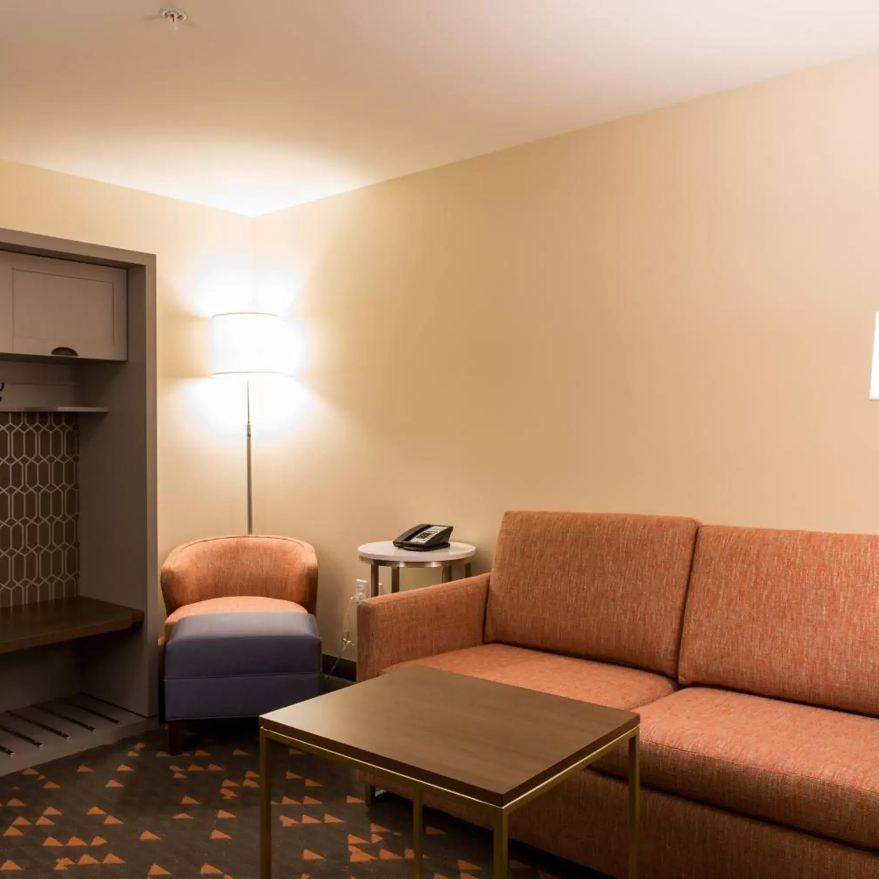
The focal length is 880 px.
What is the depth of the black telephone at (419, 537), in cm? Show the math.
Edges: (393, 540), (450, 540)
Physical size parallel to the image plane ≈ 24.0 cm
Apparent size = 450 − 393 = 57 px
Distance from the camera = focal length × physical size / apparent size = 880 × 24.0 / 57 = 370.5 cm
